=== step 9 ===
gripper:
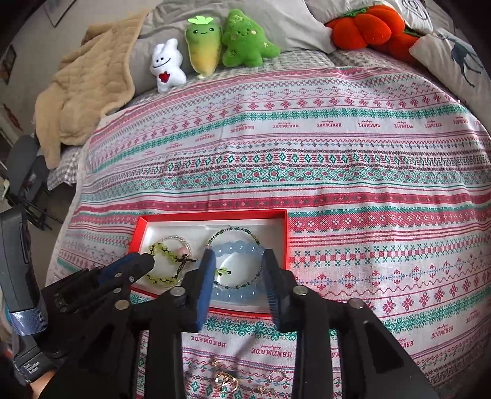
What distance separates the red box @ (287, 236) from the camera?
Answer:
Approximately 0.153 metres.
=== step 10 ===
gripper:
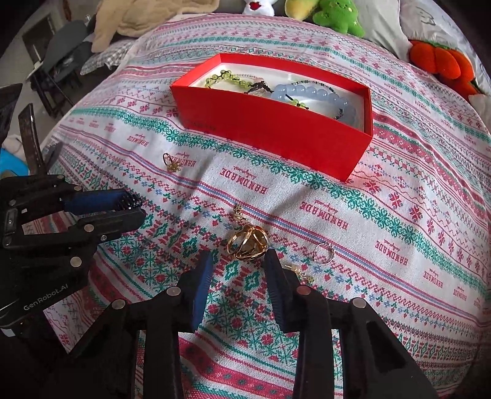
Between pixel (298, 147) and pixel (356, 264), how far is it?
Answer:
Approximately 0.106 metres.
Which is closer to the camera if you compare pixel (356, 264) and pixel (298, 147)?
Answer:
Pixel (356, 264).
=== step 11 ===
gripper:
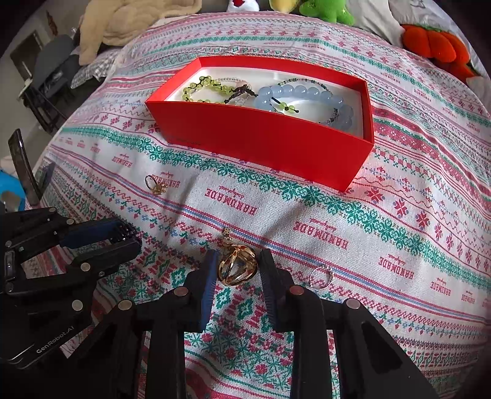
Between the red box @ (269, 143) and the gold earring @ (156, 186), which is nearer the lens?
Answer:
The red box.
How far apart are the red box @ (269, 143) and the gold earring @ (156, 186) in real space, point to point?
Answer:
Approximately 0.111 metres.
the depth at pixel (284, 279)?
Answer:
Approximately 0.090 metres.
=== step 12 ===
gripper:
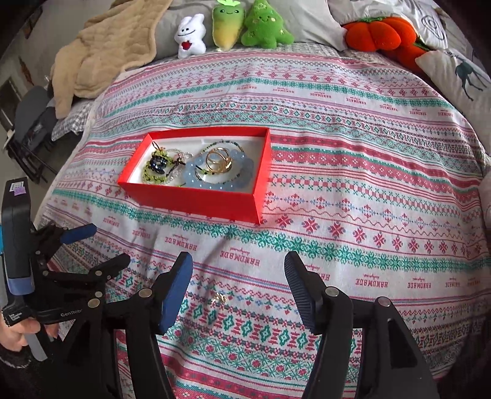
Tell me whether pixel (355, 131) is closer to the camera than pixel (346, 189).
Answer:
No.
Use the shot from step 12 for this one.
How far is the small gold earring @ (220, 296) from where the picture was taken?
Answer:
Approximately 0.173 metres.
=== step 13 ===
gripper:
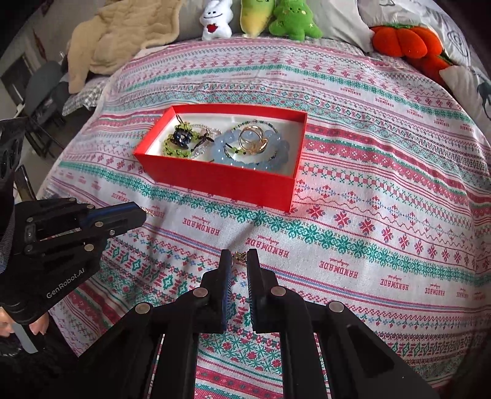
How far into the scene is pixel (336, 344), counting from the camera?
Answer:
Approximately 0.047 metres.
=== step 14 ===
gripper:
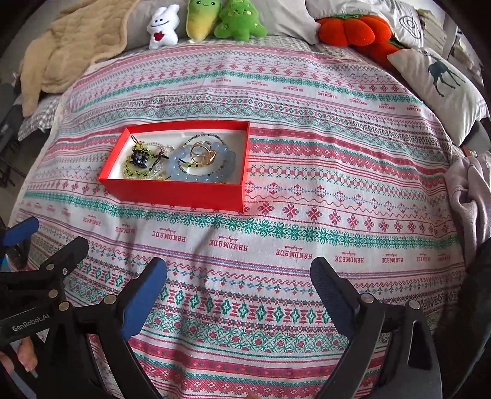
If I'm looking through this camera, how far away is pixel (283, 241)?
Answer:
Approximately 0.203 metres.
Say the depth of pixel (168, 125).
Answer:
Approximately 0.224 metres.
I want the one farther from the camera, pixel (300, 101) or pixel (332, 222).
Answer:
Pixel (300, 101).
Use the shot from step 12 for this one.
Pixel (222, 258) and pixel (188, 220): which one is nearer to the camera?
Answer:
Pixel (222, 258).
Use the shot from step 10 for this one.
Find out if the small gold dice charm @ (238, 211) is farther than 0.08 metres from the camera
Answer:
Yes.
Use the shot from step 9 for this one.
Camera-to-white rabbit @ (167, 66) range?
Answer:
Approximately 0.450 metres.
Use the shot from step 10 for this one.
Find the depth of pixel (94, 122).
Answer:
Approximately 0.223 metres.
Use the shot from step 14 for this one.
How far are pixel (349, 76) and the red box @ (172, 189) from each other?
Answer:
Approximately 0.442 metres.
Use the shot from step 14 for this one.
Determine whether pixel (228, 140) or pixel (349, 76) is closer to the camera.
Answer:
Pixel (228, 140).
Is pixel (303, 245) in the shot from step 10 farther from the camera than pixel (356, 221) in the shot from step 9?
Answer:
No.
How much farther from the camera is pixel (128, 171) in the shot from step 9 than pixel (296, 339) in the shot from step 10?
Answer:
0.240 metres.
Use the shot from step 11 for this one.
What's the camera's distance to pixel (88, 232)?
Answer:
Approximately 0.112 metres.
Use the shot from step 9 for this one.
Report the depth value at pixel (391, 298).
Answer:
Approximately 0.131 metres.
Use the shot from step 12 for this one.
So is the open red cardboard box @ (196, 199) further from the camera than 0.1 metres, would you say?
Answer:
Yes.
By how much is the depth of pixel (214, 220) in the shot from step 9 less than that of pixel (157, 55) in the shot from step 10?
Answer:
0.110 metres.
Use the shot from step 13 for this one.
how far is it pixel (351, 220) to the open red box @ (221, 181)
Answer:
Approximately 0.137 metres.
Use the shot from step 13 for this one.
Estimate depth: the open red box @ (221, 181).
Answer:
Approximately 0.182 metres.
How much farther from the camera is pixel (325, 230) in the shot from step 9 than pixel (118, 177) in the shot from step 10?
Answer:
0.031 metres.
